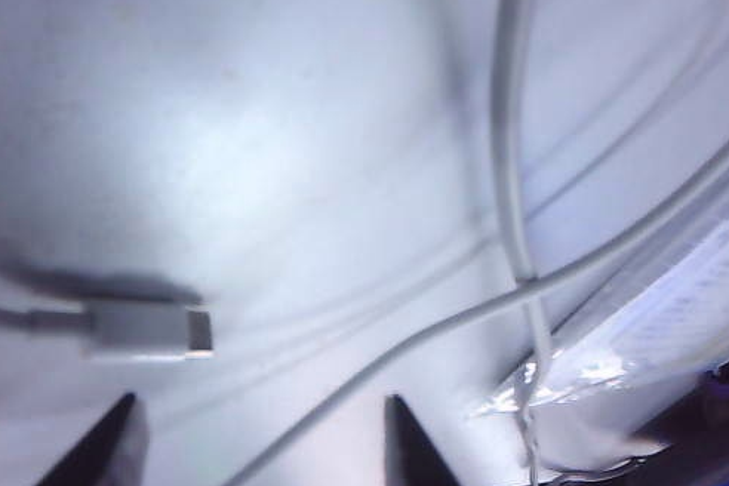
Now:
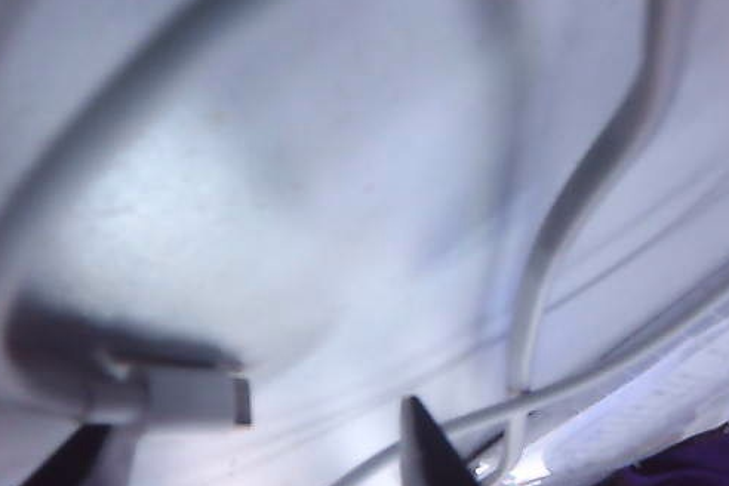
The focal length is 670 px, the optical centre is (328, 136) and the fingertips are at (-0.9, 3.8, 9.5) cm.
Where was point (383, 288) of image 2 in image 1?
[349, 184]
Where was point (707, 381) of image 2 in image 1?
out of view
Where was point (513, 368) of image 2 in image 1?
[515, 261]
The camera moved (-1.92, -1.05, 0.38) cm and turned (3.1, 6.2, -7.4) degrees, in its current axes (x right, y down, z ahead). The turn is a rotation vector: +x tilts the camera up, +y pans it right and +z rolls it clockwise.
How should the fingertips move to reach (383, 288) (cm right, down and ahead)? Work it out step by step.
Match in image 1: (349, 184)
Lens distortion: small
With the camera's turn undone = (349, 184) rotated by (-3.1, -6.2, 7.4) degrees = (268, 218)
Parallax in x = 268 - 383 = -115 px
Pixels from centre = 268 - 328 = -60 px
Depth = (focal length * move right - pixels from centre * move ahead) / parallax = (670 * (-1.92) - (-60) * 0.38) / (-115) = (-1286.4 - (-22.8)) / (-115) = -1263.6 / (-115) = 11.0 cm
Right of the camera = (x - centre x) * depth / focal length = (383 - 328) * 11.0 / 670 = 0.9 cm
Down from the camera = (y - centre y) * depth / focal length = (288 - 136) * 11.0 / 670 = 2.5 cm
From the fingertips = (right, down, depth) - fingertips = (0.9, 2.5, 11.0) - (-0.9, 3.8, 9.5) = (1.8, -1.3, 1.5) cm
Between the fingers? no
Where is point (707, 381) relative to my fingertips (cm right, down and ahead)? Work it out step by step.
Match in image 1: out of view, so can't triangulate
Estimated depth: about 23.8 cm
Right of the camera: about 13.3 cm
Down from the camera: about 8.6 cm
From the fingertips = (right, down, depth) - fingertips = (13.3, 8.6, 23.8) - (-0.9, 3.8, 9.5) = (14.2, 4.8, 14.3) cm
Between the fingers? no
